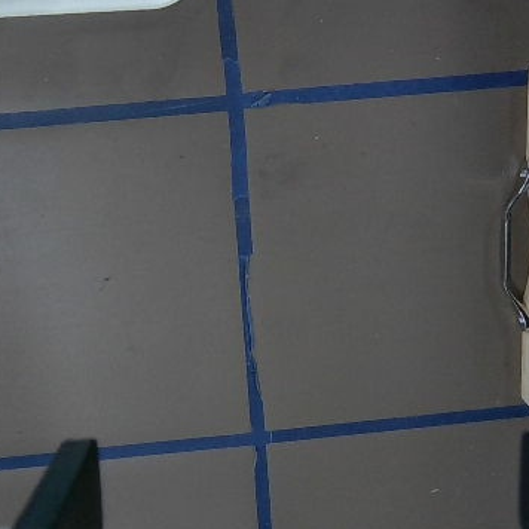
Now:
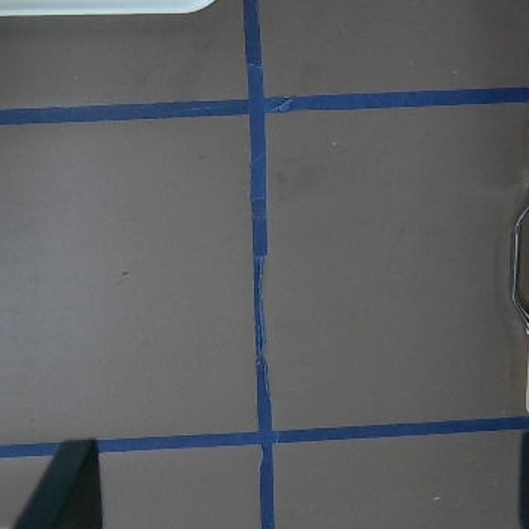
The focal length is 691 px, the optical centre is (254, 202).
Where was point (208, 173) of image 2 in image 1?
[188, 172]
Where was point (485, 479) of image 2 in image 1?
[482, 469]
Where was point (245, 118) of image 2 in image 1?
[224, 114]
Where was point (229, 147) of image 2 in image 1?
[208, 146]
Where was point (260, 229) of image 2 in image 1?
[244, 228]
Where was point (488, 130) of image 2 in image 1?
[473, 116]
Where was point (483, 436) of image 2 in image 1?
[479, 426]
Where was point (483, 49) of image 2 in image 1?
[466, 34]
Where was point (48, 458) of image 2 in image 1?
[39, 467]
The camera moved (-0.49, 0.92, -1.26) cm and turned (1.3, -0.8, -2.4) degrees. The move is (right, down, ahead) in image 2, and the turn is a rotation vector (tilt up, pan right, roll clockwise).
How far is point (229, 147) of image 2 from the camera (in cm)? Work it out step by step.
Match in image 1: (208, 146)
Lens distortion: small
With the camera's turn undone = (208, 146) rotated by (-1.3, 0.8, 2.4) degrees = (220, 160)
Disparity in y = 160 - 147 = 13 px
Pixels from centre = 160 - 202 = -42 px
Depth = (focal length · move down - pixels from centre · move ahead) / disparity = (691 · 0.92 - (-42) · (-1.26)) / 13 = (635.72 - 52.92) / 13 = 582.8 / 13 = 44.8 cm
